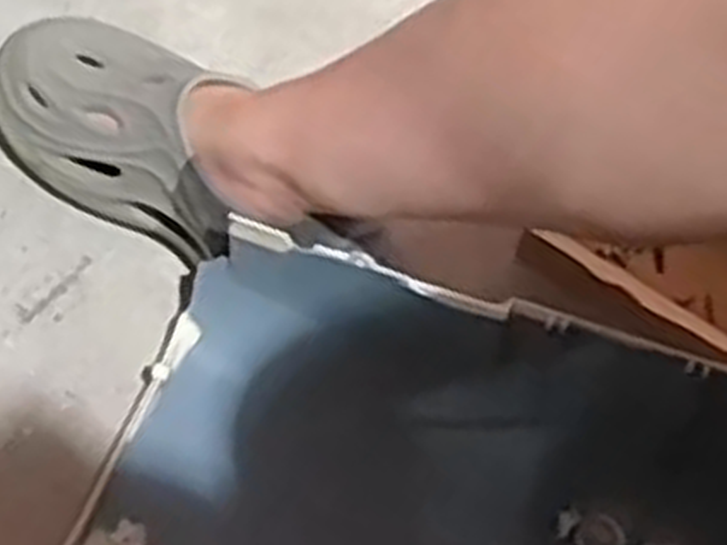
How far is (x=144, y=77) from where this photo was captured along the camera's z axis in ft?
2.45

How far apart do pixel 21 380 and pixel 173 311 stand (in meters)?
0.11

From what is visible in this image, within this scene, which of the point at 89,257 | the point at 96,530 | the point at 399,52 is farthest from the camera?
the point at 89,257

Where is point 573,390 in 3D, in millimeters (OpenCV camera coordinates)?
(112, 64, 711)

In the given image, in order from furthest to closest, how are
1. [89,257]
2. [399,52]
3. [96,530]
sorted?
[89,257], [96,530], [399,52]

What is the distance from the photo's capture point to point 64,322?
2.489 ft

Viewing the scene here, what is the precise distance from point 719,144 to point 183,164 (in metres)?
0.34

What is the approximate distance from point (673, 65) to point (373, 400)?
0.31m

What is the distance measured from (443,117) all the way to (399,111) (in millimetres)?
32

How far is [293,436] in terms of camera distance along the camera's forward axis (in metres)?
0.72

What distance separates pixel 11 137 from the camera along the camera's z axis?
78.1 cm

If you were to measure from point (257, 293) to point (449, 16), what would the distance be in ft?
0.79

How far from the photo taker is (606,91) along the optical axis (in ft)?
1.64

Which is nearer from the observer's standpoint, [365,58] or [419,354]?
[365,58]

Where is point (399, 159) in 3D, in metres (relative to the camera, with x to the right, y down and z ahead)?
(0.016, -0.055, 0.595)

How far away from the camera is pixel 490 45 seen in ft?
1.78

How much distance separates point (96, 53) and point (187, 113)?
0.328 feet

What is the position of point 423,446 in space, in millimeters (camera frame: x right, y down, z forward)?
(31, 98, 719)

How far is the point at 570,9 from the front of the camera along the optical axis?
505 mm

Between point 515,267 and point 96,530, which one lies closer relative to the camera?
point 96,530

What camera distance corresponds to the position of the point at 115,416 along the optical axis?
733mm

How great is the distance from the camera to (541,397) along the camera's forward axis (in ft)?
2.33

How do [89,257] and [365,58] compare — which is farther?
[89,257]
